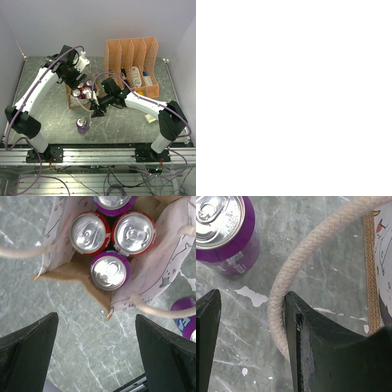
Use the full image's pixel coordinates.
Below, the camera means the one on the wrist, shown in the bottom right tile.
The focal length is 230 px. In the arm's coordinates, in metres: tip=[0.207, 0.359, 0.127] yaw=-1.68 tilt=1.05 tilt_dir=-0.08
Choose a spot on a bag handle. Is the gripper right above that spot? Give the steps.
Bag handle: pixel (304, 245)
Spot straight below the gripper: (262, 298)
Gap right in the image: about 0.028 m
Gap up in the image: about 0.024 m
Image right, in the arm's axes = (cos(yaw), sin(yaw)) = (cos(-1.68), sin(-1.68)) = (-0.109, -0.994)
Image up, in the arm's axes = (-sin(yaw), cos(yaw)) = (0.994, -0.109)
Move = gap right * image right + gap up * image up = 0.028 * (-0.109, -0.994) + 0.024 * (0.994, -0.109) = (0.021, -0.030) m
Goal = tip + move = (0.207, 0.359) + (0.021, -0.030) = (0.228, 0.329) m
Length of the move = sqrt(0.021^2 + (-0.030)^2) = 0.037 m
Lined up (within 0.02 m)? 0.037 >= 0.02, so no
